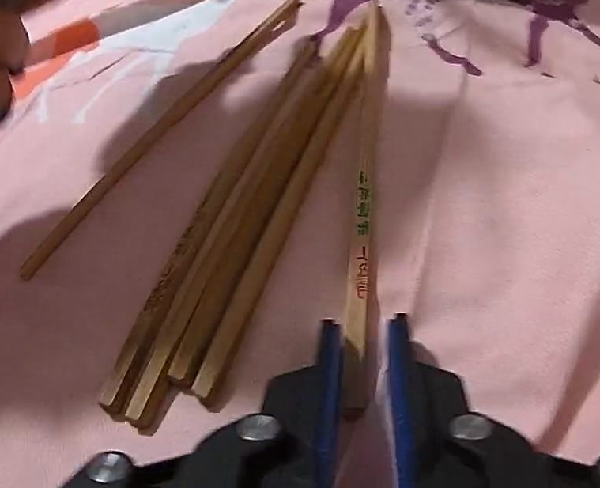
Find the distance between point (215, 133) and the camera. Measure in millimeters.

203 mm or so.

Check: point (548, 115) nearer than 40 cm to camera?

yes

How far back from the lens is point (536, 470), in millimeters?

Depth: 64 mm.

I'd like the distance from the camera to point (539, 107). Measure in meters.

0.169 m, roughly.

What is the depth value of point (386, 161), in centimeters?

It's about 16.8 cm away.

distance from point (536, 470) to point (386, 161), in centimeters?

About 12.3 cm, straight-line.

